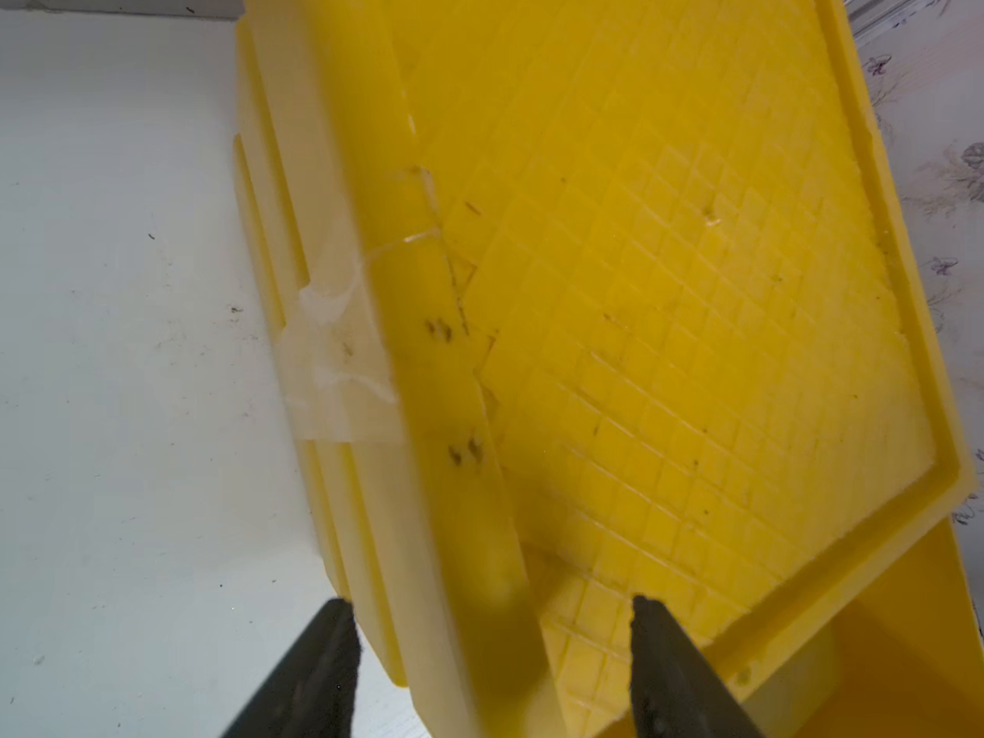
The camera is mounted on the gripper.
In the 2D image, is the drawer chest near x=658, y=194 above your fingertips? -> yes
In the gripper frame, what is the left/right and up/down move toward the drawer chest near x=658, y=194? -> right: 3.8 cm and up: 5.7 cm
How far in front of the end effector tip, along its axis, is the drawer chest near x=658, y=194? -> 7.2 cm
